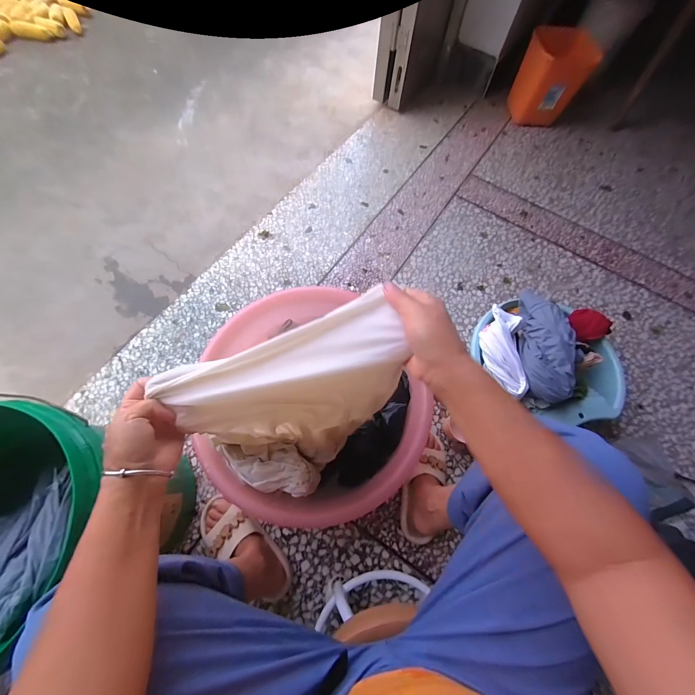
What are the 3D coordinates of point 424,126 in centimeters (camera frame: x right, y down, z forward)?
(32.9, -93.8, 125.6)

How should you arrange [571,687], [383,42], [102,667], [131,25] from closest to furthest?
[102,667] → [571,687] → [383,42] → [131,25]

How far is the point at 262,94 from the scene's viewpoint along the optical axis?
1.340 metres

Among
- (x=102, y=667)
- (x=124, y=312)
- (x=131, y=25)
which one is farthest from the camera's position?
(x=131, y=25)

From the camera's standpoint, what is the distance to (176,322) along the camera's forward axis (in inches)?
32.91

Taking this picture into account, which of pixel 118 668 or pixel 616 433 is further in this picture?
pixel 616 433

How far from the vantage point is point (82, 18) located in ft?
5.233

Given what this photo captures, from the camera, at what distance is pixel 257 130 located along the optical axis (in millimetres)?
1222

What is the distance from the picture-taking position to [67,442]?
14.78 inches

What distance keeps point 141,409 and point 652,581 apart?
1.473 ft

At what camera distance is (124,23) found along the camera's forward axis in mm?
1605

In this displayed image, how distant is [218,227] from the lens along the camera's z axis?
39.67 inches

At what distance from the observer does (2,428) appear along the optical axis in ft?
1.551

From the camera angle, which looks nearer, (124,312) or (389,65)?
(124,312)

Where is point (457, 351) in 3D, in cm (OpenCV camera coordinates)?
(10.3, 0.4, 27.9)

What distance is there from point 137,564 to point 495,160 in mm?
1550

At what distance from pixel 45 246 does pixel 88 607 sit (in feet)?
3.830

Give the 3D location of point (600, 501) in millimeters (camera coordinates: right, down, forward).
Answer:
(198, 120, 231)

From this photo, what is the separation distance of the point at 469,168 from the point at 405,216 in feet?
1.259

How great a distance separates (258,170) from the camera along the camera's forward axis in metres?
1.122

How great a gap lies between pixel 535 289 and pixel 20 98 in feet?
7.418

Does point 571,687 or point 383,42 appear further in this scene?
point 383,42

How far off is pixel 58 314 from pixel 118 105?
105.0 centimetres
